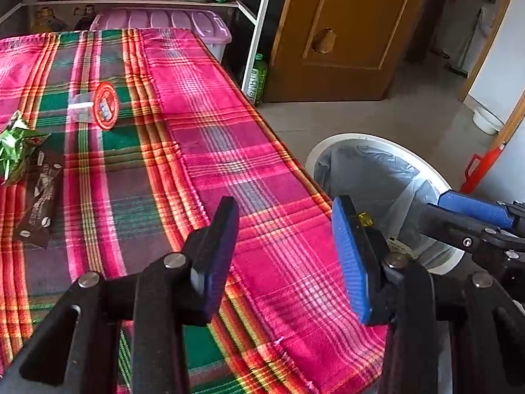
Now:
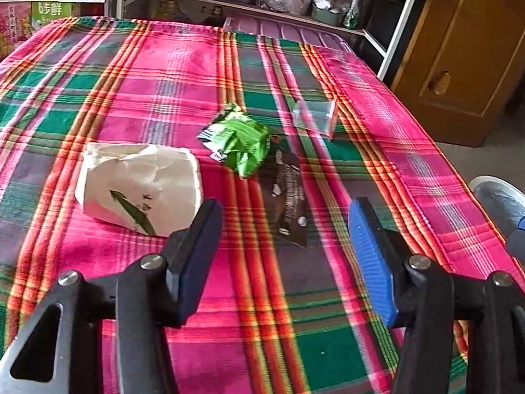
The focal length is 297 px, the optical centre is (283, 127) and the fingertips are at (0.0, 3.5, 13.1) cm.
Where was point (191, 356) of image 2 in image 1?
out of view
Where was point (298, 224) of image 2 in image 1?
[41, 225]
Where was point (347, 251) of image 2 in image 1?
[89, 251]
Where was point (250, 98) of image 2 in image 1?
[46, 101]
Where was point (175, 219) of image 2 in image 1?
out of view
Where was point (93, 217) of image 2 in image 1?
out of view
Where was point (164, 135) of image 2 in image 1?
out of view
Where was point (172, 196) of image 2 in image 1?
out of view
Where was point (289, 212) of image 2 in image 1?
[34, 214]
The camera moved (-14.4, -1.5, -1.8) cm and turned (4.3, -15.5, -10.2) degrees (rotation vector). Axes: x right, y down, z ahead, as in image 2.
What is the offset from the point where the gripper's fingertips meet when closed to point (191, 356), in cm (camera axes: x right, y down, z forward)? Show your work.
Match in image 1: out of view, so can't triangulate
Depth ≈ 11.5 cm
Right of the camera ≈ -4.8 cm
Down from the camera ≈ 11.9 cm
Offset = (right, down, depth) - fingertips = (-4.8, 11.9, 11.5) - (0.0, 3.5, 13.1) = (-4.8, 8.4, -1.6) cm
Between the fingers? no
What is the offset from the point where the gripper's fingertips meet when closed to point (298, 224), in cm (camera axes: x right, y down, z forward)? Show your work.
Match in image 1: (41, 225)
Lens distortion: too large to triangulate
Depth ≈ 20.0 cm
Right of the camera ≈ 1.0 cm
Down from the camera ≈ 6.7 cm
Offset = (right, down, depth) - fingertips = (1.0, 6.7, 20.0) - (0.0, 3.5, 13.1) = (1.0, 3.2, 6.9) cm
Between the fingers? no
